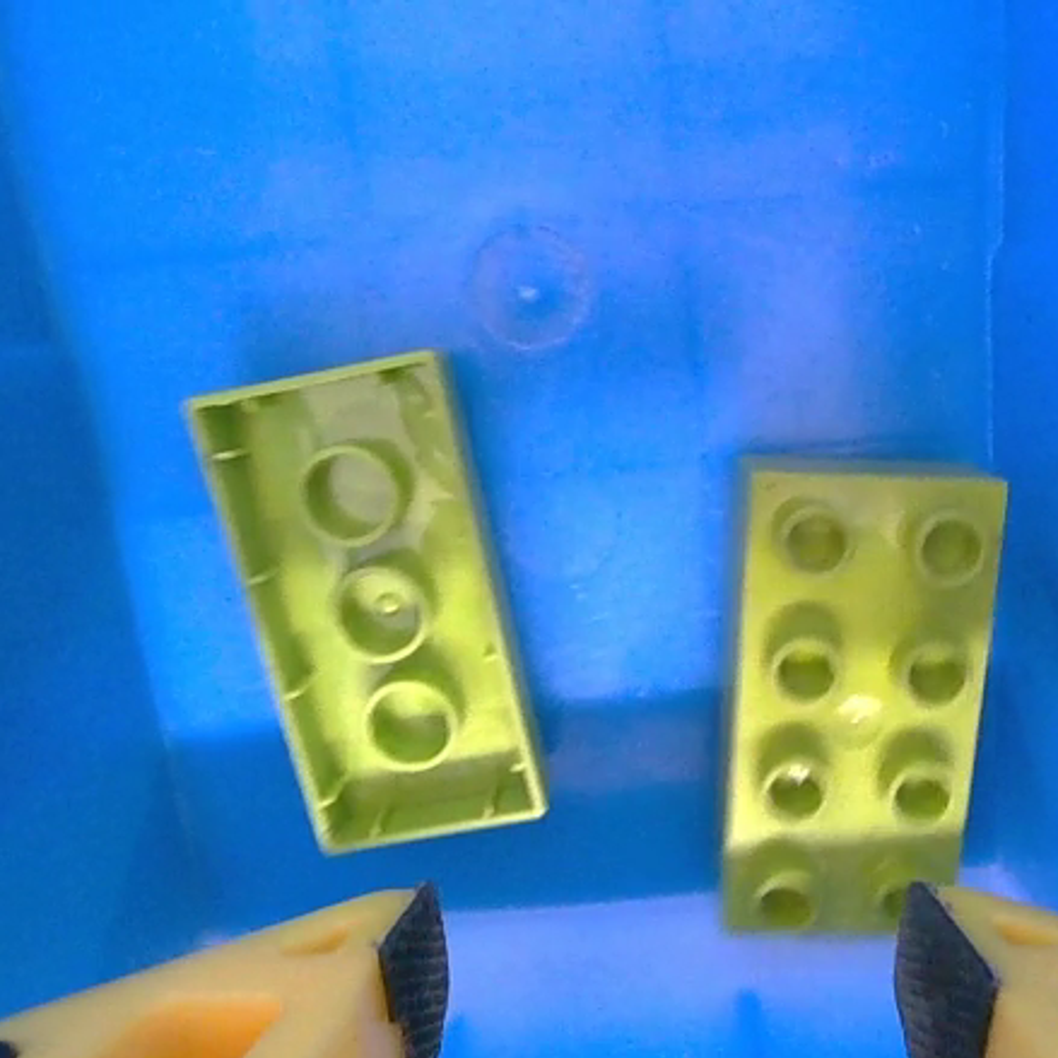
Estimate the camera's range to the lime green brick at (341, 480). 11.9 centimeters
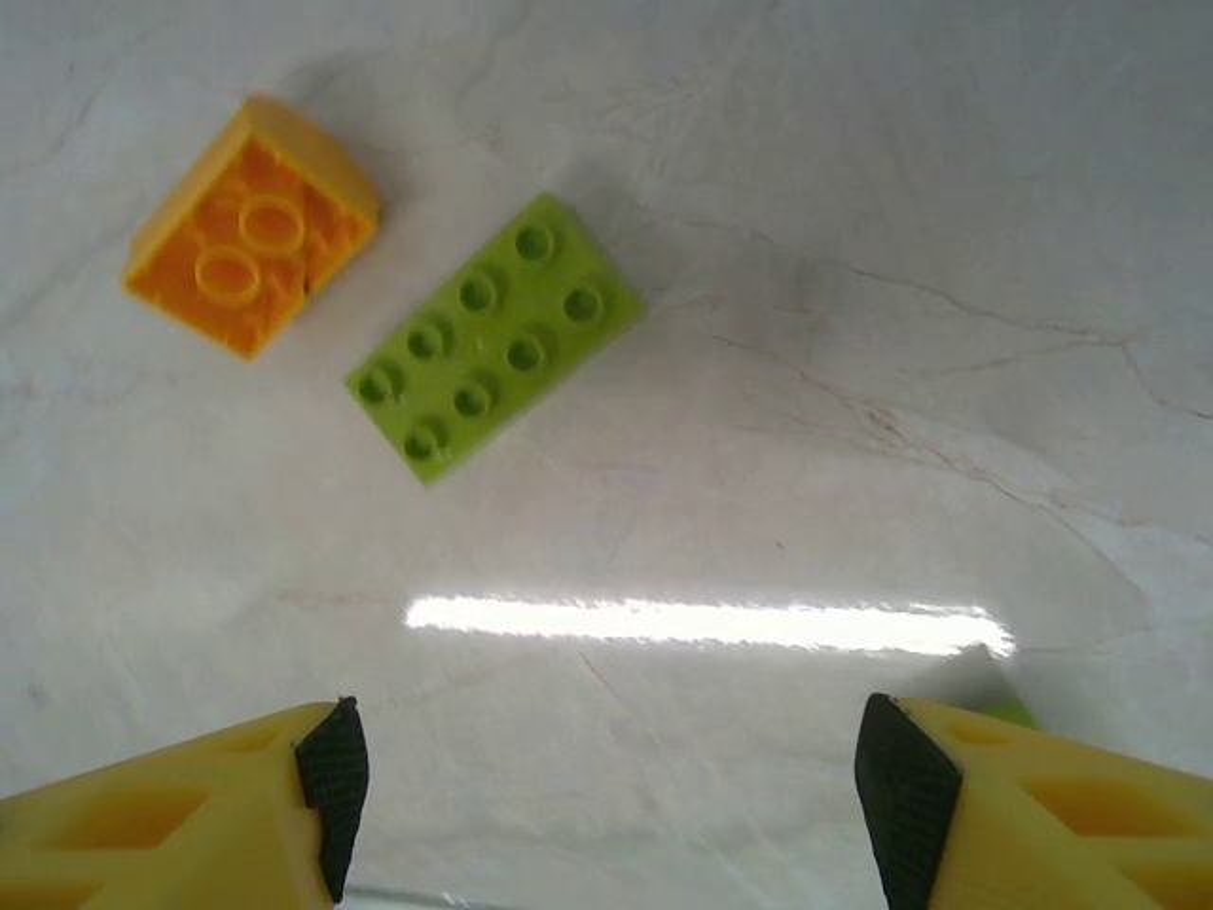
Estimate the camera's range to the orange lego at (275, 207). 15.7 centimeters
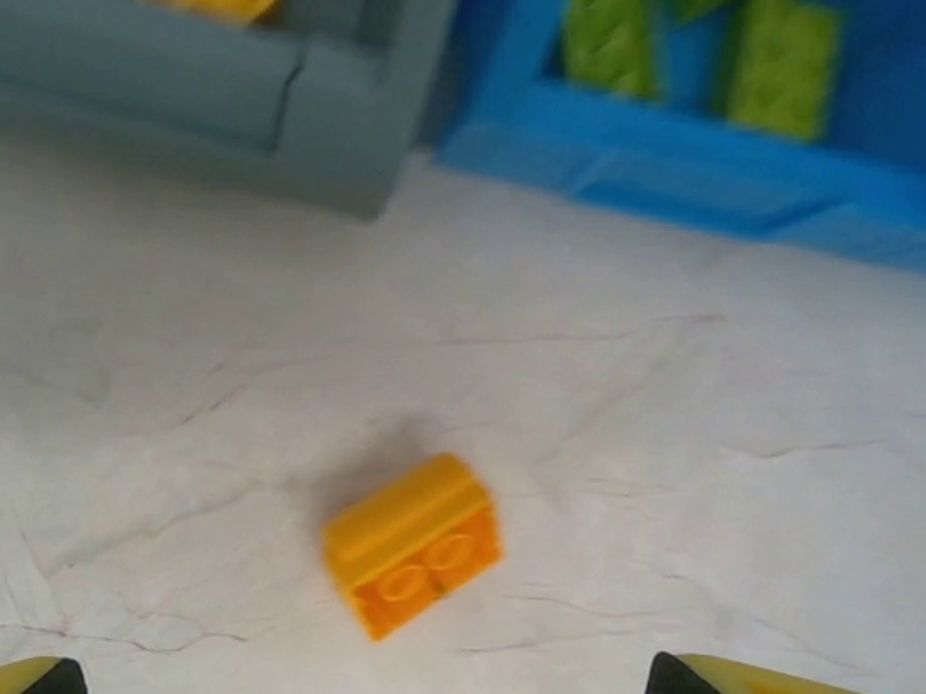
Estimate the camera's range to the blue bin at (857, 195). 19.4 centimeters
